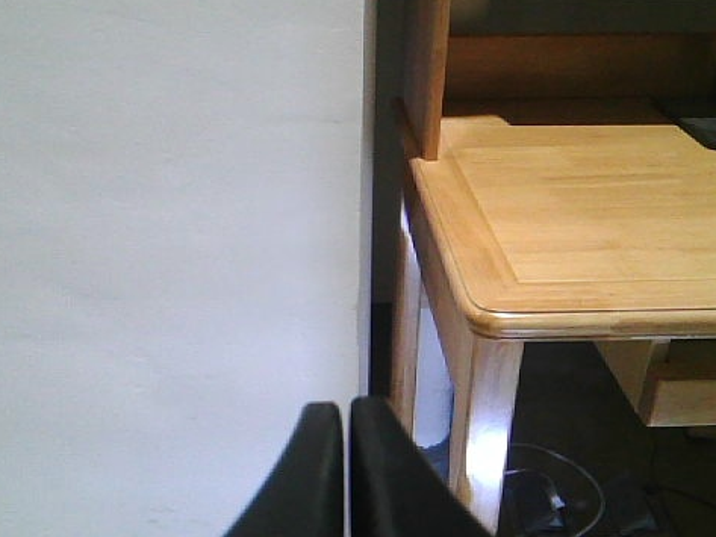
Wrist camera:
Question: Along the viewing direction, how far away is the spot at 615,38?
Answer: 87.3 centimetres.

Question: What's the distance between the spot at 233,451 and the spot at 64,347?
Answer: 24.5 centimetres.

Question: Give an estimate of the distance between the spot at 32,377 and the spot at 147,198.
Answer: 27.0 centimetres.

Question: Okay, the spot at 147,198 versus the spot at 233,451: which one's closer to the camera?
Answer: The spot at 147,198.

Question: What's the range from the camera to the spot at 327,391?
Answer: 90.8 centimetres.

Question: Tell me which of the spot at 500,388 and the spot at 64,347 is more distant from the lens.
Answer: The spot at 64,347.

